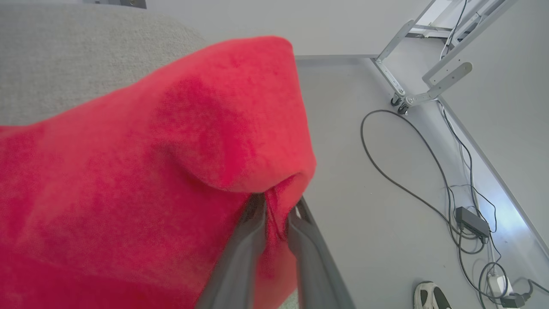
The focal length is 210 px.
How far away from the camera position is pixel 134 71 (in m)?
0.186

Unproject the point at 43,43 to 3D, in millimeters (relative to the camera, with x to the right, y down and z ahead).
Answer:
(-197, -107, 169)

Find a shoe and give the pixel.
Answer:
(430,296)

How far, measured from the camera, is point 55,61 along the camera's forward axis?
164 mm

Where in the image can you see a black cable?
(382,173)

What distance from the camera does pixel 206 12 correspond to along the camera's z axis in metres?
0.449

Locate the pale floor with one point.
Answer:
(342, 141)

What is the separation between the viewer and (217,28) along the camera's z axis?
1.606ft

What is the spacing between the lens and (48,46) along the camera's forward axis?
169 mm

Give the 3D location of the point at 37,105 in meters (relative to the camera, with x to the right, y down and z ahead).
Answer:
(-0.168, -0.045, 0.142)

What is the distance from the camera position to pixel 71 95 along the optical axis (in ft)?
0.508

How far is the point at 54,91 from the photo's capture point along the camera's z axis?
15.1 centimetres

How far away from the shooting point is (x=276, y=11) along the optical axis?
512 millimetres
